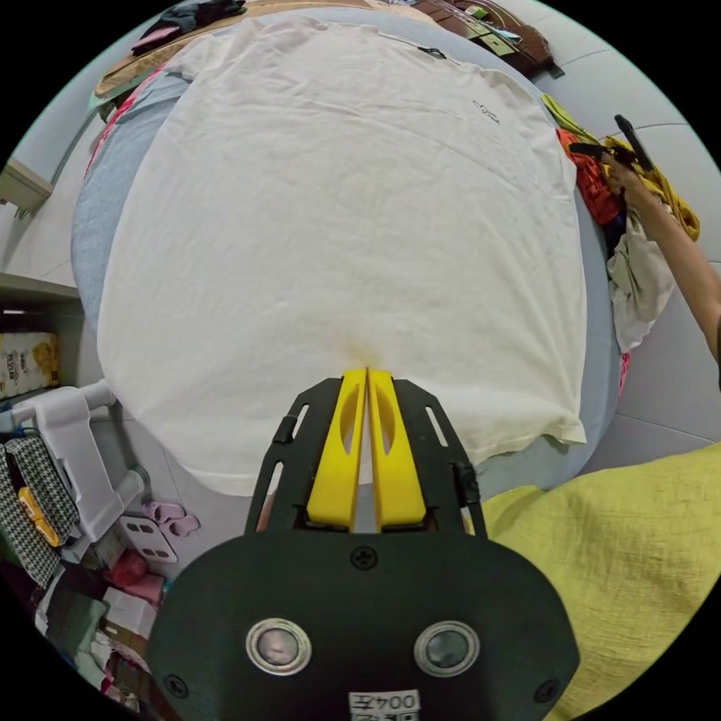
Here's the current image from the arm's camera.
Does the spot at pixel 440,218 appear deeper in the image than the spot at pixel 559,266?
No
Does the spot at pixel 476,232 appear deeper in the image than the spot at pixel 393,180?
Yes
Can you measure the spot at pixel 476,232 to the spot at pixel 393,180?
143mm
In three-dimensional space, how far apart are the spot at pixel 559,266 and the spot at pixel 440,218?
317mm
